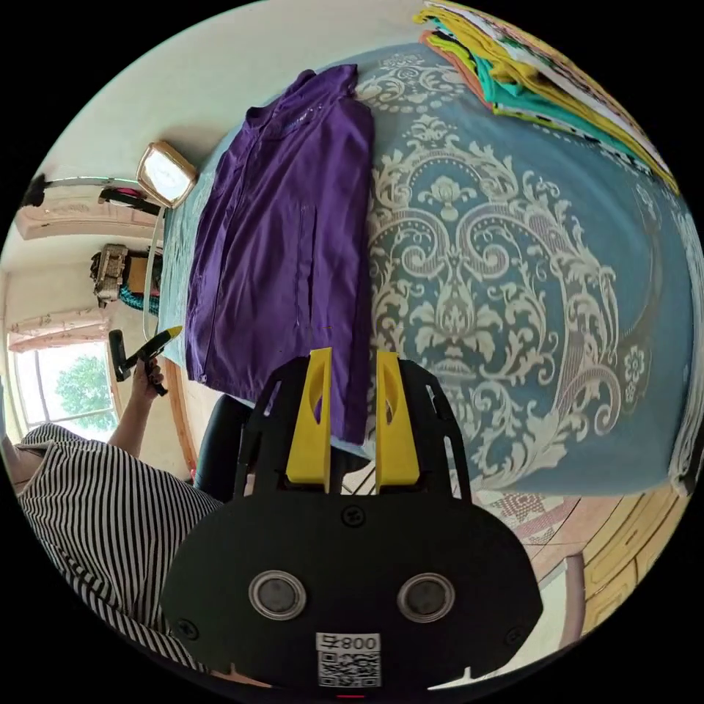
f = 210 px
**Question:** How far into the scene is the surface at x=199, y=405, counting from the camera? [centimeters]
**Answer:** 169.8 cm

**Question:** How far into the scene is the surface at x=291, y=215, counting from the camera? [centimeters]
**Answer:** 21.0 cm

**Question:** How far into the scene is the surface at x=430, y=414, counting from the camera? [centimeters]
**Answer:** 8.0 cm

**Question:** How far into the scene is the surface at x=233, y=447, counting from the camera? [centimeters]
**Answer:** 32.4 cm

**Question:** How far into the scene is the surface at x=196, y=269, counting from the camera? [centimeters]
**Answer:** 35.9 cm

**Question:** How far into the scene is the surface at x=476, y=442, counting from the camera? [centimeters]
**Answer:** 14.1 cm

